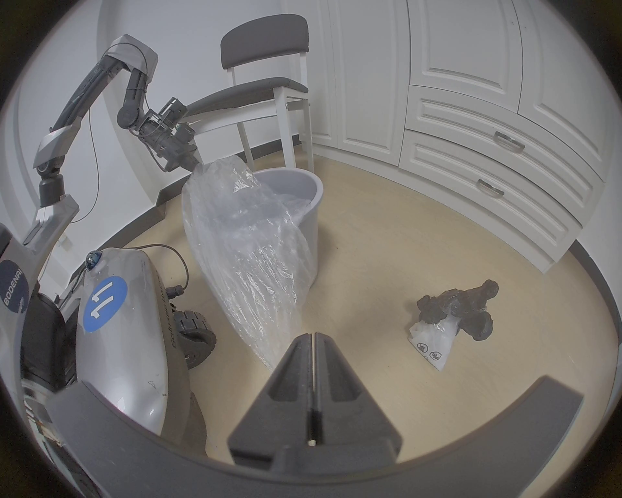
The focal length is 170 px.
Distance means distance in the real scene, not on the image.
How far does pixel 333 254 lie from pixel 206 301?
382 mm

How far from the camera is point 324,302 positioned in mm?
384

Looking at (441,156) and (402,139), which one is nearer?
(441,156)

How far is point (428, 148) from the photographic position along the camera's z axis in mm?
521

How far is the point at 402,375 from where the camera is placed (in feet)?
0.832

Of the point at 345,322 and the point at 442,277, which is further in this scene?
the point at 442,277

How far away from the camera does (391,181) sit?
760 mm

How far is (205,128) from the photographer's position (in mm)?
379

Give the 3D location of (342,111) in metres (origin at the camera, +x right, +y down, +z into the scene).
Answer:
(0.162, -0.727, 0.717)

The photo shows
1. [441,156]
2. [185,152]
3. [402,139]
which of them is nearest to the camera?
[185,152]

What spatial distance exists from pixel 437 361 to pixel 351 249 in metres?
0.352

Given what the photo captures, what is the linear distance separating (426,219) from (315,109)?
897 mm

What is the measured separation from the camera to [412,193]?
2.219 ft

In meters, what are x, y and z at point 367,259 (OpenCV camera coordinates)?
(0.158, 0.025, 0.456)

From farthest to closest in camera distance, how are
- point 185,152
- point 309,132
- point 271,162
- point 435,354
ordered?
point 271,162
point 309,132
point 185,152
point 435,354

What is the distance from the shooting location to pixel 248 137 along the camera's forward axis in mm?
1065

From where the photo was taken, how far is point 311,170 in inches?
32.26

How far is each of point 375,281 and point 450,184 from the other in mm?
535

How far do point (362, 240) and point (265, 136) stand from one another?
118.9 centimetres

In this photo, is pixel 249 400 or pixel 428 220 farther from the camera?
pixel 428 220

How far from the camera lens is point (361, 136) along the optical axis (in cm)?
73.7

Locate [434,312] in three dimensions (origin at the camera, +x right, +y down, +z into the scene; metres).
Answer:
(0.221, 0.112, 0.250)

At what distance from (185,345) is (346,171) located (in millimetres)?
970
